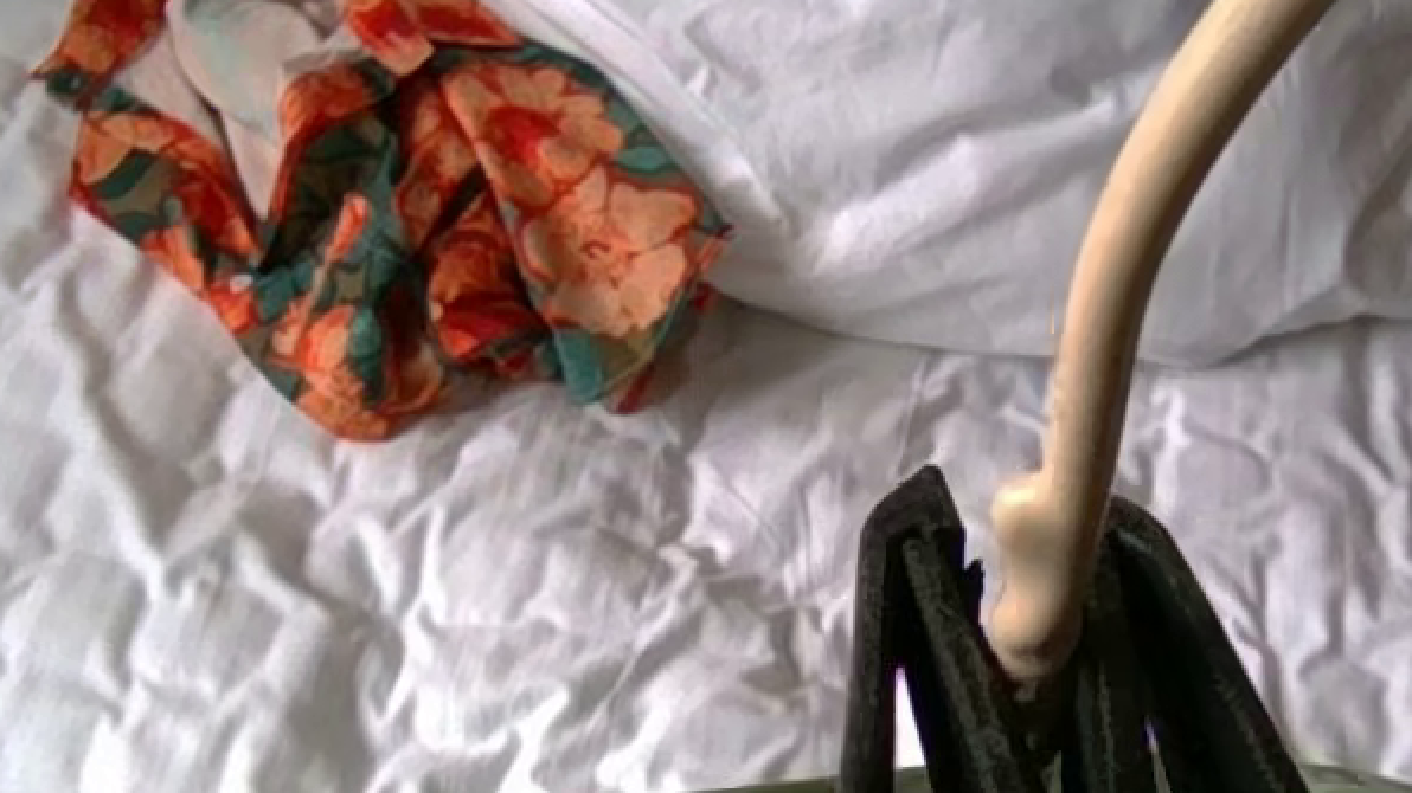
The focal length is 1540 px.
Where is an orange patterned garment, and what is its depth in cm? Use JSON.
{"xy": [382, 169], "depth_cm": 77.1}
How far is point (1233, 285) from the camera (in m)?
0.836
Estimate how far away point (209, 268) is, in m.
0.834
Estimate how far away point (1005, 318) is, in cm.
84.8
